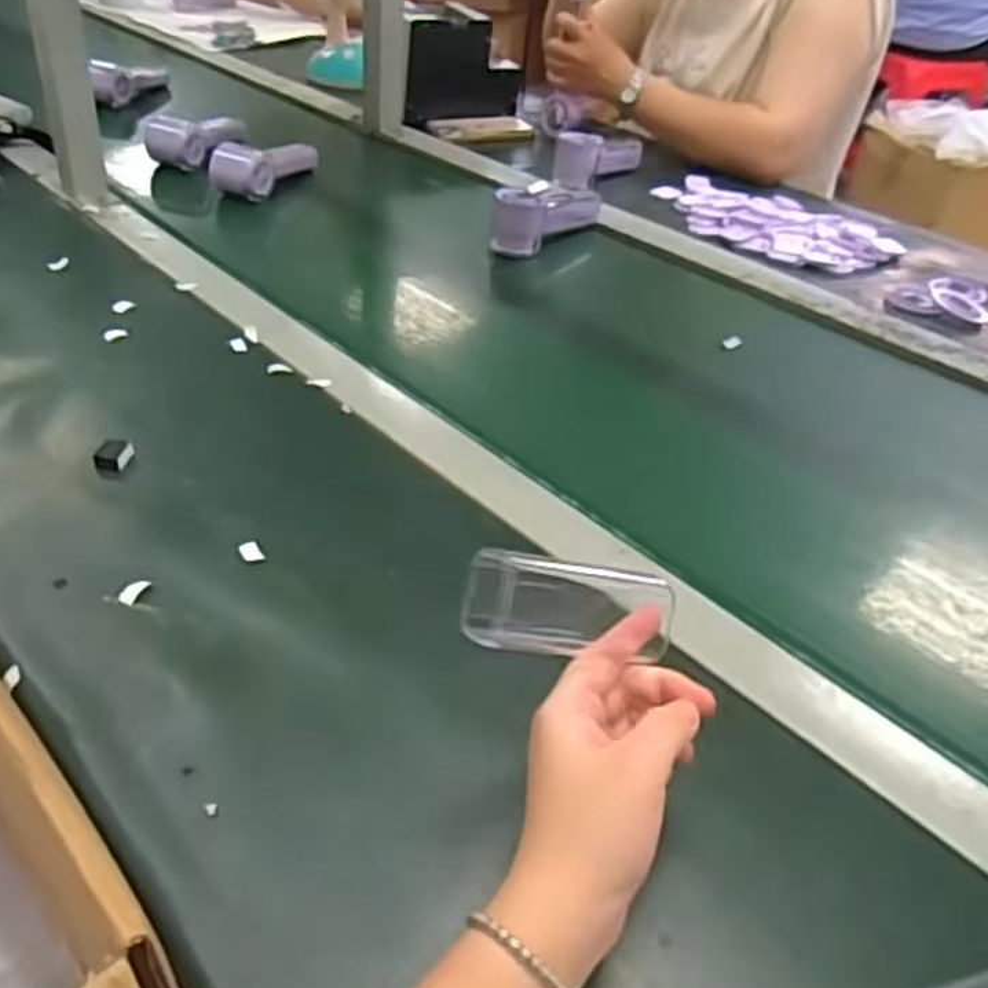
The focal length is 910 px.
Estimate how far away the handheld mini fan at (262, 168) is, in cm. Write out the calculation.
Opposite edges: (207, 164), (317, 166)
Real size ≈ 13.5 cm
Apparent size = sqrt((317 - 207)^2 + (166 - 164)^2) = 110 px
Depth = focal length * real size / apparent size = 910 * 13.5 / 110 = 111.7 cm
